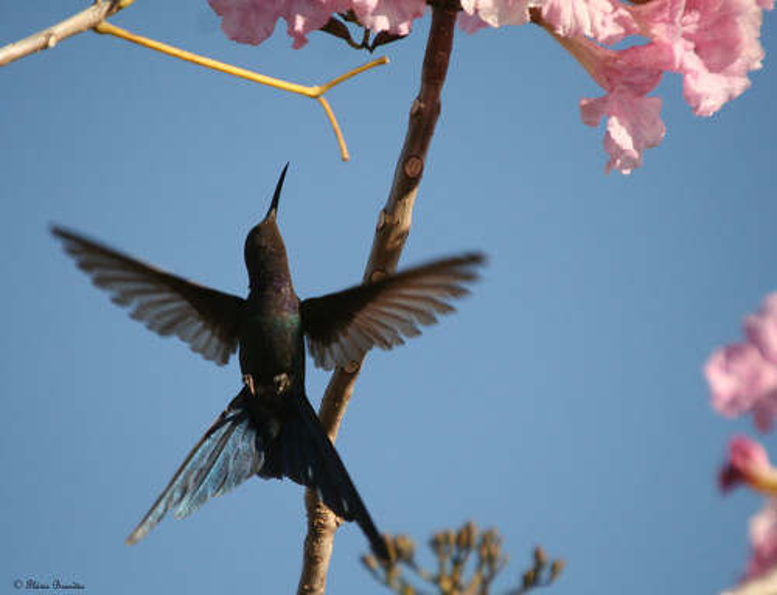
**Range to the pink blossom at (x=622, y=98)?
[A] 106.1 cm
[B] 196.0 cm
[C] 57.4 cm
[D] 362.1 cm**
C

**Please compute the straight-line distance between the hummingbird at (x=272, y=358) and the pink blossom at (x=622, y=98).
[A] 4.2 cm
[B] 8.9 cm
[C] 39.6 cm
[D] 18.8 cm**
D

**Range to pixel (x=661, y=5)?
[A] 16.5 cm
[B] 24.6 cm
[C] 36.7 cm
[D] 54.7 cm**
D

**Does pixel (x=698, y=42) sit beyond the 20 cm mark from the camera?
[A] No
[B] Yes**
B

**What distance separates the yellow stem at (x=247, y=72) from the camera?
[A] 55.6 cm
[B] 101.1 cm
[C] 183.8 cm**
A

**Seen from the camera, which is farther off, pixel (x=193, y=309) or pixel (x=574, y=20)?
[A] pixel (x=574, y=20)
[B] pixel (x=193, y=309)**
B

